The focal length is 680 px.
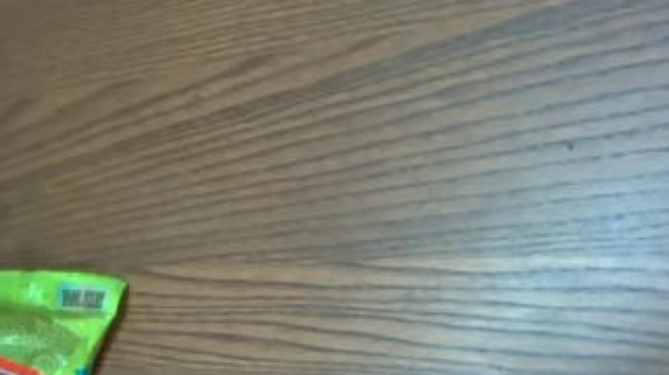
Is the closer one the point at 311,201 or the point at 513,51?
the point at 513,51

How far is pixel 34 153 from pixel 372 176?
0.801 ft

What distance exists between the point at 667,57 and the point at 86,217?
335 mm

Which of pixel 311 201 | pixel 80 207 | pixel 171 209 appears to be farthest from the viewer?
pixel 80 207

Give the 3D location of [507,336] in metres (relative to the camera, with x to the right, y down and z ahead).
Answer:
(0.080, 0.069, 0.313)

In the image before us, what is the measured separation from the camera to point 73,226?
1.401ft

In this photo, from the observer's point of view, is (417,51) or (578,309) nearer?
(578,309)

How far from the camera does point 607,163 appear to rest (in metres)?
0.310

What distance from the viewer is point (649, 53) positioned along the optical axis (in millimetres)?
311

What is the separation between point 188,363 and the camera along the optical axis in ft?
1.236

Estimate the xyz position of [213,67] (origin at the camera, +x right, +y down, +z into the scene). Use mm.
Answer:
(-72, -71, 404)

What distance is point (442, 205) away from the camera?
0.336 m

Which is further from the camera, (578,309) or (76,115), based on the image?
(76,115)

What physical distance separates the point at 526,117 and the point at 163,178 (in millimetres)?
211

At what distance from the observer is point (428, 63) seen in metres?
0.352

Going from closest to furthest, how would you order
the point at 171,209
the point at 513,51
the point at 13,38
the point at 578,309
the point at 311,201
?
the point at 578,309 → the point at 513,51 → the point at 311,201 → the point at 171,209 → the point at 13,38

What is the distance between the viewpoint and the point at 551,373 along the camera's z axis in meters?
0.303

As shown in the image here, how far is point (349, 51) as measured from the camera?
1.216ft

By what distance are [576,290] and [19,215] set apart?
35.2cm

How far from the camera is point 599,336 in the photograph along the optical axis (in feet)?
0.978

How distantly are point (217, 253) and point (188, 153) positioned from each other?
64 millimetres

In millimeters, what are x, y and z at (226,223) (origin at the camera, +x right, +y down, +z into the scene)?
(-62, 21, 383)

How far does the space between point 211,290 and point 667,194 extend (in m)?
0.236
